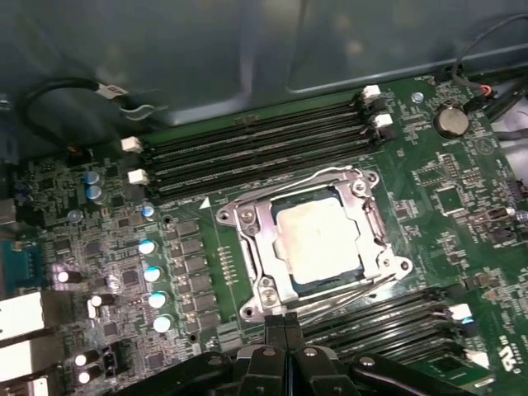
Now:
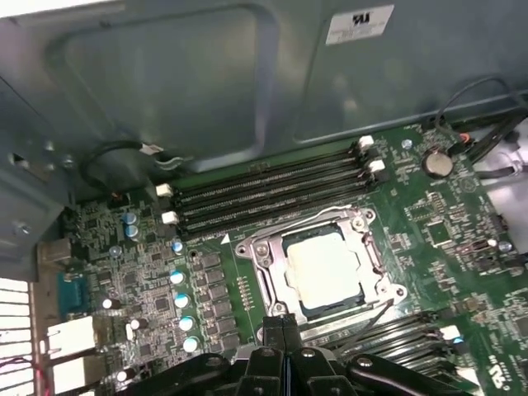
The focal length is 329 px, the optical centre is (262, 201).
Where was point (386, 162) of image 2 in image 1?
[393, 117]
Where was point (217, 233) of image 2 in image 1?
[195, 197]
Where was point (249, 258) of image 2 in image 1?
[232, 225]
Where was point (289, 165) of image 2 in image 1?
[280, 118]
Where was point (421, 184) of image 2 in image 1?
[432, 144]
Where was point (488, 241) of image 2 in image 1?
[507, 209]
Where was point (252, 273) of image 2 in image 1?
[236, 242]
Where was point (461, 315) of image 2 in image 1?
[471, 292]
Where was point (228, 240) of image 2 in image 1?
[208, 204]
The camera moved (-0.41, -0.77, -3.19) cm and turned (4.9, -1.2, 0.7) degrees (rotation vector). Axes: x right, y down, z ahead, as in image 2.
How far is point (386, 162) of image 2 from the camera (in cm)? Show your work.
Match in image 1: (393, 117)
Lens distortion: small
Corrected for the turn = (393, 117) rotated by (-4.9, 1.2, -0.7) degrees = (398, 144)
Shift in y = 144 - 162 = -18 px
Pixels from centre = 144 - 201 = -57 px
Depth = (focal length * move down - pixels from centre * move ahead) / shift = (329 * (-0.77) - (-57) * (-3.19)) / (-18) = (-253.33 - 181.83) / (-18) = -435.16 / (-18) = 24.2 cm
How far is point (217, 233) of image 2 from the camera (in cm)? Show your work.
Match in image 1: (195, 197)
Lens distortion: small
Corrected for the turn = (195, 197) rotated by (-4.9, 1.2, -0.7) degrees = (202, 226)
Shift in x = 202 - 217 = -15 px
Pixels from centre = 202 - 262 = -60 px
Depth = (focal length * move right - pixels from centre * move ahead) / shift = (329 * (-0.41) - (-60) * (-3.19)) / (-15) = (-134.89 - 191.4) / (-15) = -326.29 / (-15) = 21.8 cm
